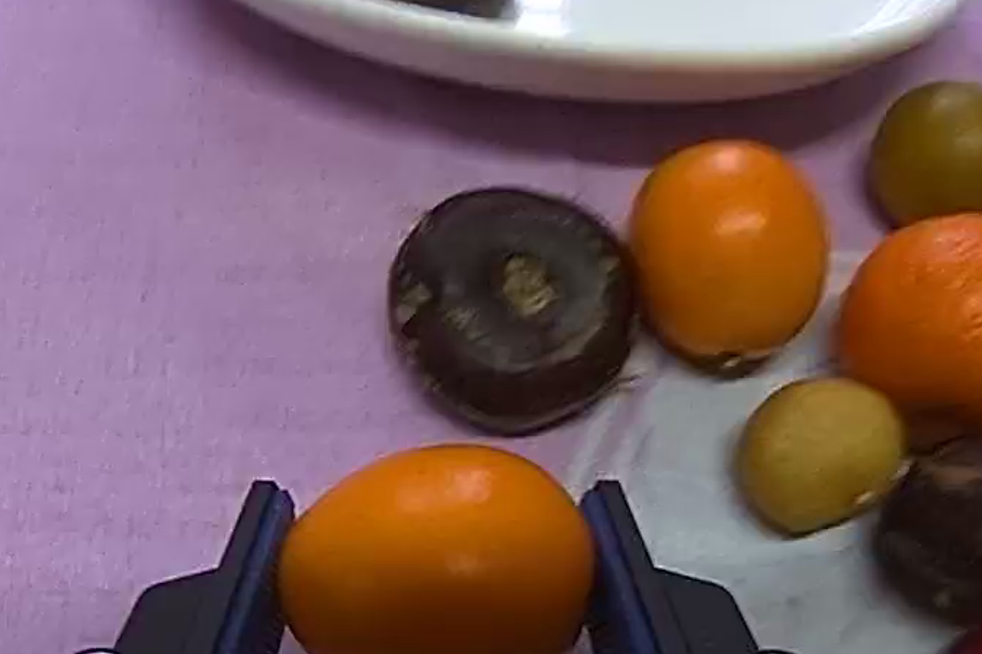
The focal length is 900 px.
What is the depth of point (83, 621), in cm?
12.7
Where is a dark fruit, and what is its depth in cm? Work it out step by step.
Pixel: (513, 298)
Edges: (390, 311), (635, 311)
Span in the image = 635 − 390 = 245 px
Actual span ≈ 4.1 cm
Distance = focal length × actual span / span in the image = 900 × 4.1 / 245 = 15.1 cm
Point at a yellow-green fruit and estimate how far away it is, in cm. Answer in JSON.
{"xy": [820, 457], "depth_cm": 13.0}
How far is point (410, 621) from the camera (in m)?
0.096
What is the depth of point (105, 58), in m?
0.200
